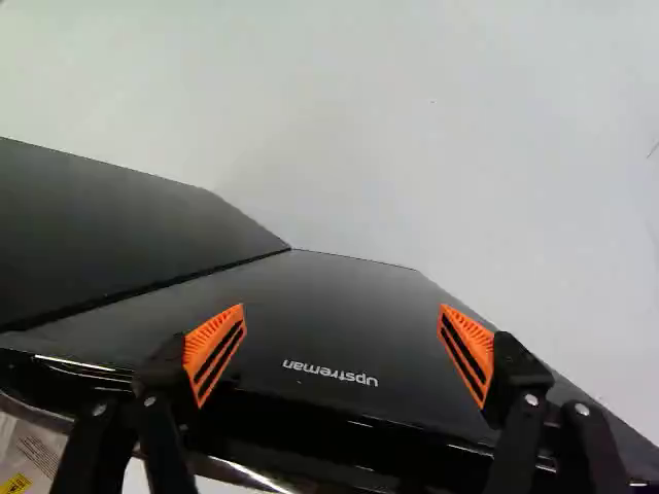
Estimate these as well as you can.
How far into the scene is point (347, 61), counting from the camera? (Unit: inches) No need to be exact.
Roughly 33 in.

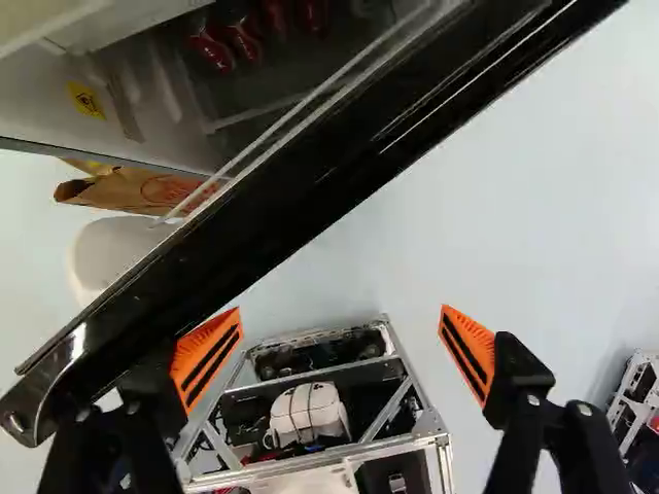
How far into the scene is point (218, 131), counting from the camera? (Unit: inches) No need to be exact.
Roughly 18 in.

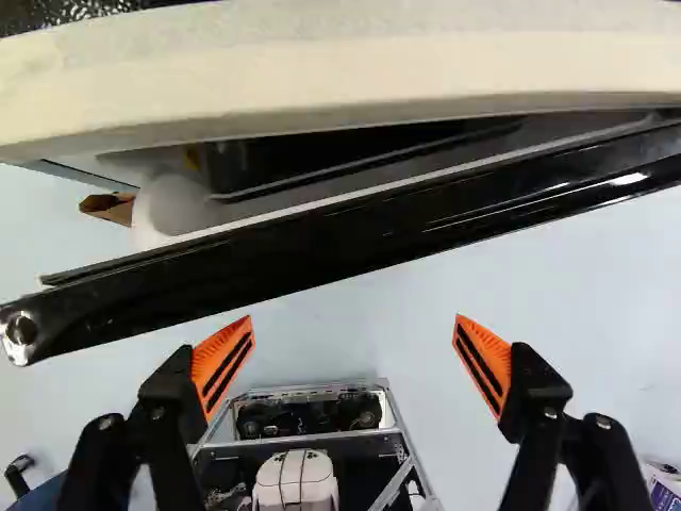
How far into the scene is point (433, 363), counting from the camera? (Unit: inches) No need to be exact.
Roughly 39 in.

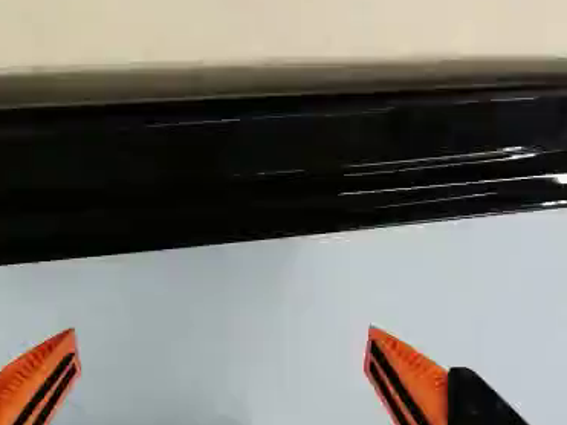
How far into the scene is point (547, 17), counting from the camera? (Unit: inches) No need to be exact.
Roughly 5 in.

